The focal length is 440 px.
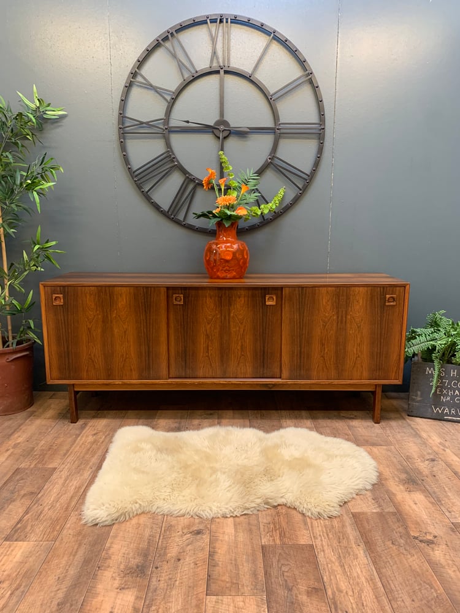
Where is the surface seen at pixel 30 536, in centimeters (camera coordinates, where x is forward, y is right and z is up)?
(138, -63, -72)

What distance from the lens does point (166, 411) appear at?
235 cm

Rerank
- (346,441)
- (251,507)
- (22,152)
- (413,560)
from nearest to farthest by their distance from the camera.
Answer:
(413,560) → (251,507) → (346,441) → (22,152)

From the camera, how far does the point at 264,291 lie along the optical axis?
6.82 ft

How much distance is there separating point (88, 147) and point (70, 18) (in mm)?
653

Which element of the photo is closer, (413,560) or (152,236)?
(413,560)

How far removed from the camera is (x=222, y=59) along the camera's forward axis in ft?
7.62

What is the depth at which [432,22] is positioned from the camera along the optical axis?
91.5 inches

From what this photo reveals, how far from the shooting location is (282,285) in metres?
2.05

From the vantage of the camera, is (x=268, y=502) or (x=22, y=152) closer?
(x=268, y=502)

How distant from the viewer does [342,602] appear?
1.13 m

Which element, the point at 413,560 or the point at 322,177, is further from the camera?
the point at 322,177

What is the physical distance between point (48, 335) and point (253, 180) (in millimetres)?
1296

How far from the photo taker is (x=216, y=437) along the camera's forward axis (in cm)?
197

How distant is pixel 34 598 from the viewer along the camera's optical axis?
114cm

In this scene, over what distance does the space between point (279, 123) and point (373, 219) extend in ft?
2.44

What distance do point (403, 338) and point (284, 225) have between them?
89 cm

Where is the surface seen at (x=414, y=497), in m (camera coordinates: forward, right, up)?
(1.59, 0.67, -0.69)

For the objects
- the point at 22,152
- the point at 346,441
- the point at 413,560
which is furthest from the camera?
the point at 22,152

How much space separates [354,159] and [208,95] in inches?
34.4

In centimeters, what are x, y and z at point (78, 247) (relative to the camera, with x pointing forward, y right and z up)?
(249, -86, 33)

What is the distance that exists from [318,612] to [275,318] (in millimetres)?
1229

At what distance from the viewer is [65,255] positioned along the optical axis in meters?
2.50
